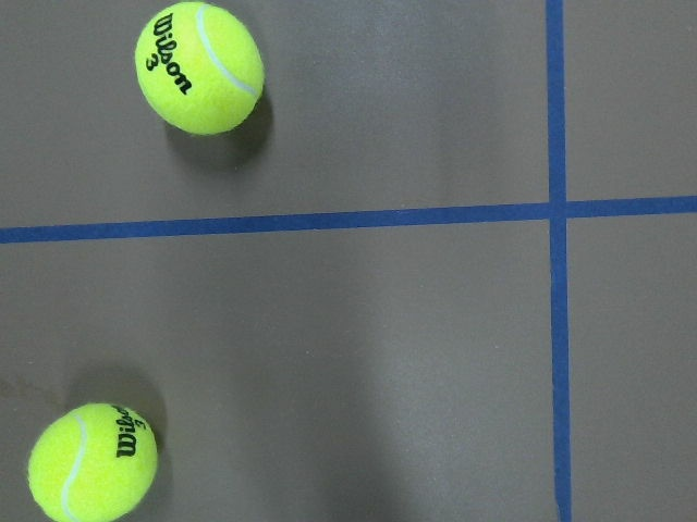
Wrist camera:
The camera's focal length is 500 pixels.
[request] Distance from point (x=472, y=364) to point (x=670, y=440) in cm? Roughly is fine.
[reply] Roughly 13 cm
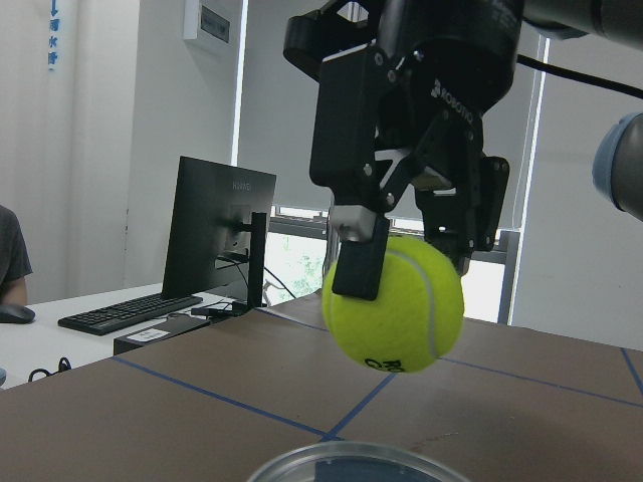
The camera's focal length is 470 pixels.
[request] Distance from point (x=28, y=396) to point (x=114, y=110) in cm? Roughly is fine.
[reply] Roughly 196 cm
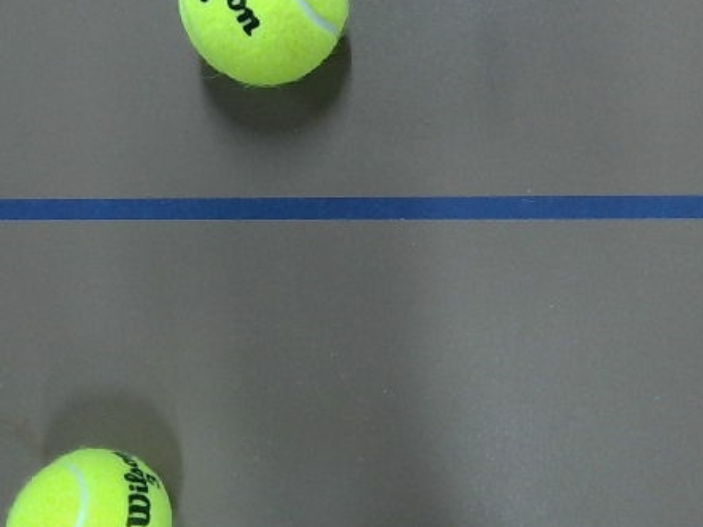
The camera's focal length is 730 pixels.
[request] Distance from point (x=218, y=304) to point (x=248, y=366) in cm? Roughly is fine.
[reply] Roughly 3 cm
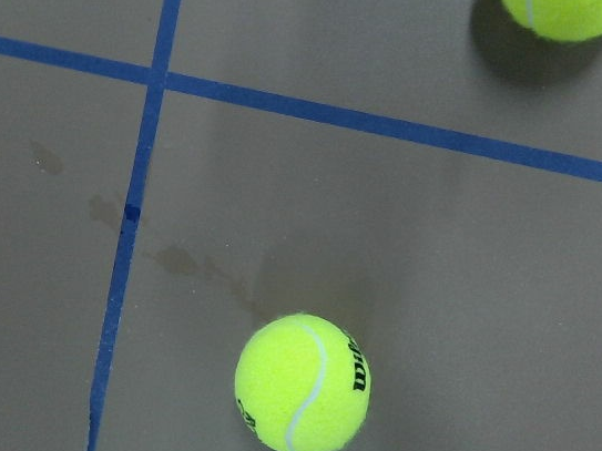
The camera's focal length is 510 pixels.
[request] Distance from point (x=90, y=54) to point (x=145, y=92) in cm? Roughly is fine.
[reply] Roughly 4 cm
